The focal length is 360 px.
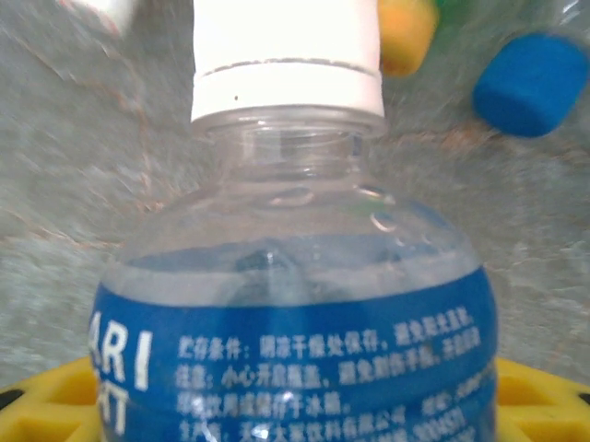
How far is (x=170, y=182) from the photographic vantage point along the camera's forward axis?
0.565 feet

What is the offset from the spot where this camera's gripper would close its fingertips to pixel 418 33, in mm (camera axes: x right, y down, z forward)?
(39, -96, 25)

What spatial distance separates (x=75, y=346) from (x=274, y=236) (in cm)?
16.7

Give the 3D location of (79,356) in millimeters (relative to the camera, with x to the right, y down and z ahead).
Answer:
(-107, 68, 174)

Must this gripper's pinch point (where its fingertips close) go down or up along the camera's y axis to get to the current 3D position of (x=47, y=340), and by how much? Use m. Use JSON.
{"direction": "down", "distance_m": 0.026}

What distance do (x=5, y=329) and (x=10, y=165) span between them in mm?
84

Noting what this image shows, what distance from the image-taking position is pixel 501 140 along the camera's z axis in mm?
151

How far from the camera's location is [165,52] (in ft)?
0.579

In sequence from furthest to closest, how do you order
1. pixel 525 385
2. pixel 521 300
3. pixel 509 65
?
pixel 521 300
pixel 509 65
pixel 525 385

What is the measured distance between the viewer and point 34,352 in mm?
178

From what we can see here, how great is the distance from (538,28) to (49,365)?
0.249 meters

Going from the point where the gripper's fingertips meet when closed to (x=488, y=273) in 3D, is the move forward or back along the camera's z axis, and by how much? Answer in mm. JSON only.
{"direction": "forward", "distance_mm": 56}

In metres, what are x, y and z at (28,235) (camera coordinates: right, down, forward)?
(-0.138, 0.009, 0.183)

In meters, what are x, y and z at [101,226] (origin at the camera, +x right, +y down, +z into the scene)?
(-0.097, 0.004, 0.177)

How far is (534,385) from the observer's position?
67 mm

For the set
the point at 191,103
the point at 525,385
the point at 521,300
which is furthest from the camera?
the point at 191,103

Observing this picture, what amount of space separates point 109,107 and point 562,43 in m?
0.190

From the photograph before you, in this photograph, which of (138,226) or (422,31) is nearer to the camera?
(422,31)

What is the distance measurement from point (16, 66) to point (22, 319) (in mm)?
132

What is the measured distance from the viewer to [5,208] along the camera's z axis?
0.185m

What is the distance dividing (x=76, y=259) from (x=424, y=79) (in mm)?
185

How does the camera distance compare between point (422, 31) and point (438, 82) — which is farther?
point (438, 82)

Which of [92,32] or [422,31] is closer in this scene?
[422,31]

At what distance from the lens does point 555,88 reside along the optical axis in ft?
0.363

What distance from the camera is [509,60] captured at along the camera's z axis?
11.5 centimetres

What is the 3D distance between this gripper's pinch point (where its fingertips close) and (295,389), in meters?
0.050

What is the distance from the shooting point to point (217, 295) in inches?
2.02
